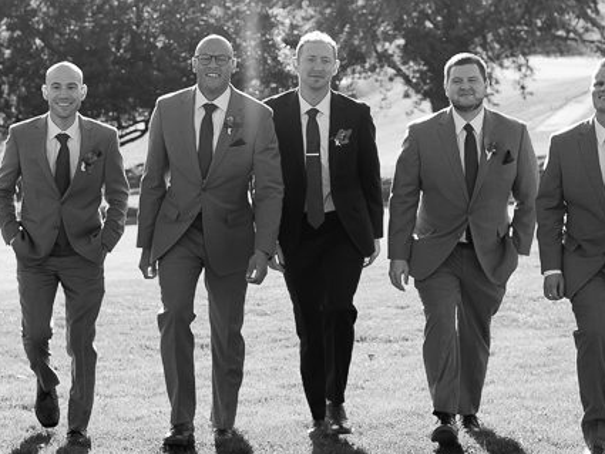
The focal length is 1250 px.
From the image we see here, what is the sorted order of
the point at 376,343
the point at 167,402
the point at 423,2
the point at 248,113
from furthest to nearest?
the point at 423,2 > the point at 376,343 > the point at 167,402 > the point at 248,113

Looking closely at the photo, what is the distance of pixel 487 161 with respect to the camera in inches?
316

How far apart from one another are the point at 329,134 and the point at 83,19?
33973 millimetres

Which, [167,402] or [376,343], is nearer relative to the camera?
[167,402]

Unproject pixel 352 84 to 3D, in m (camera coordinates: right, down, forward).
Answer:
(1.74, -4.98, 43.54)

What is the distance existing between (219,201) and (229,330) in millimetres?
831

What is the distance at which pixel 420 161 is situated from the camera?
808 cm

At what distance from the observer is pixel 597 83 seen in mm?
7694

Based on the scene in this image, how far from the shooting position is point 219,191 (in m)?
7.94

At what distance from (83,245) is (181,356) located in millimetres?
1009

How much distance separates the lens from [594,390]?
24.7 ft

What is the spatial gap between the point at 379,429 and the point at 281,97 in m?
2.31

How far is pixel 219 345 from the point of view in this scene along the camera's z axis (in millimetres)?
7987

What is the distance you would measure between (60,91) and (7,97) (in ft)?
112

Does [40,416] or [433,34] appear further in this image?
[433,34]

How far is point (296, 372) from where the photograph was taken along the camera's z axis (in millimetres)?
10910

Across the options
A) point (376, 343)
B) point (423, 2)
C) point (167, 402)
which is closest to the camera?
point (167, 402)

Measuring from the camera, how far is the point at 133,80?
129 ft

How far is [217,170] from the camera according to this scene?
7915mm

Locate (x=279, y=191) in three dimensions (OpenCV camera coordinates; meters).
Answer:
(-0.15, -0.23, 7.94)

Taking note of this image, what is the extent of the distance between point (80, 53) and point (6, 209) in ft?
106

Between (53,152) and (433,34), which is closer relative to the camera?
(53,152)

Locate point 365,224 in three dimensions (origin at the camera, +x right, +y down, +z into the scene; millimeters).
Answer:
(413, -19, 8222)
